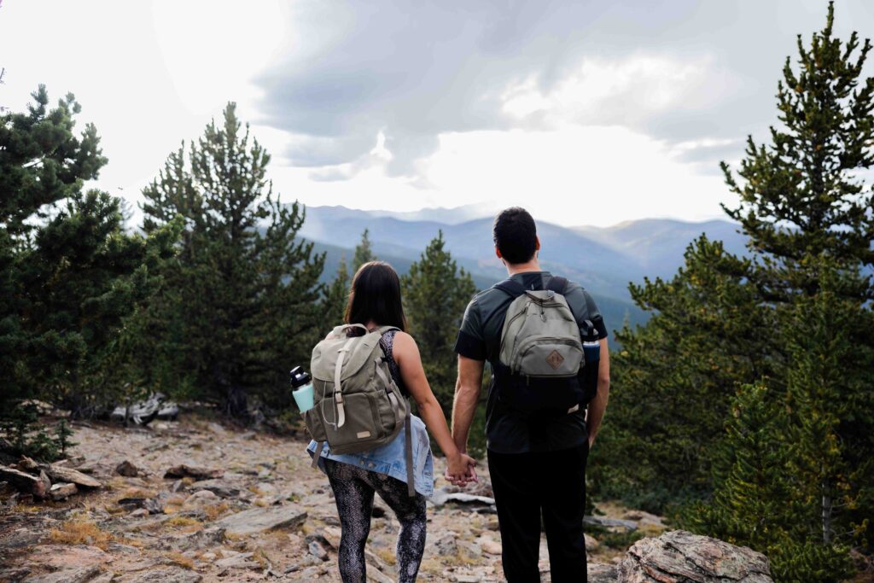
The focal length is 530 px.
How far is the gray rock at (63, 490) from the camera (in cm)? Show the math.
Edge pixels: (47, 494), (78, 488)
Physical size ≈ 38.7 cm
Apparent size = √((78 − 47)² + (494 − 488)²) = 32 px
Distance from the camera = focal length × physical size / apparent size = 530 × 38.7 / 32 = 641.0 cm
